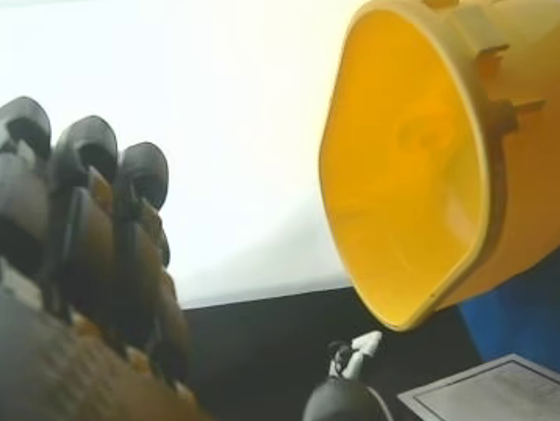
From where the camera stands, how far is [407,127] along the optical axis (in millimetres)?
463

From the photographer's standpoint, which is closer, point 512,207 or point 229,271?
point 512,207

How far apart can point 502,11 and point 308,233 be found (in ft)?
1.108

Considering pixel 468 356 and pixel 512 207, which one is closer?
pixel 512 207

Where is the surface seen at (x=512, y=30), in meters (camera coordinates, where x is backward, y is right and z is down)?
(-0.295, 0.120, -0.093)

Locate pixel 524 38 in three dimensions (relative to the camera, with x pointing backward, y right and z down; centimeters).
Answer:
(-29.5, 12.6, -8.9)

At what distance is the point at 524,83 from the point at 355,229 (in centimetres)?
24.8

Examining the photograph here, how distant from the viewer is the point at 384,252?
0.498 metres

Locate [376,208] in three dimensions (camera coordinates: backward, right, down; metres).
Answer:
(-0.505, 0.085, -0.001)

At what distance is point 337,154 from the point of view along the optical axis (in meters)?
0.483

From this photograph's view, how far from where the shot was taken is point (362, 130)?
18.44 inches

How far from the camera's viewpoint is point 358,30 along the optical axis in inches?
14.49

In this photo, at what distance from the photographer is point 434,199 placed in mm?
484

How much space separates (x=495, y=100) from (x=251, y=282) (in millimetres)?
417

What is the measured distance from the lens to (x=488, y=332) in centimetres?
52.4

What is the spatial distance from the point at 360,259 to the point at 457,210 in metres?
0.093

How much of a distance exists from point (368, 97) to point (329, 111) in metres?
0.032

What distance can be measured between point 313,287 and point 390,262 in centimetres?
19.0

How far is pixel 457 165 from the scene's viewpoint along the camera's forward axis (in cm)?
45.9

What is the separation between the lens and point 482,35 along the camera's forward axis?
0.281 m
